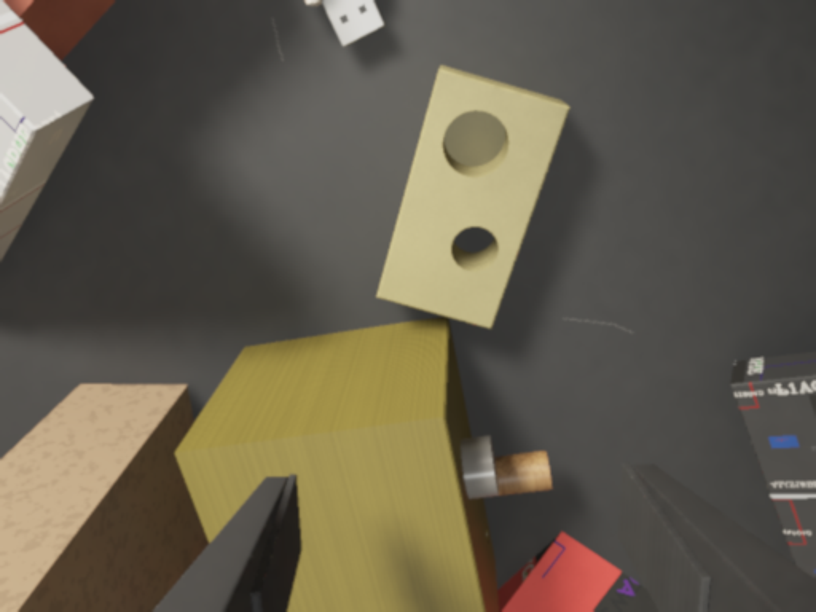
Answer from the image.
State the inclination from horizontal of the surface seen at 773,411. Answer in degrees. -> 25°
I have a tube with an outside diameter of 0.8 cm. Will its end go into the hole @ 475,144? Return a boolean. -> true
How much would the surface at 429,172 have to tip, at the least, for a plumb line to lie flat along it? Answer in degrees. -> 90°
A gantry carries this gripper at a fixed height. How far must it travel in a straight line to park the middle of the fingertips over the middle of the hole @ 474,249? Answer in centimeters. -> 3.4 cm
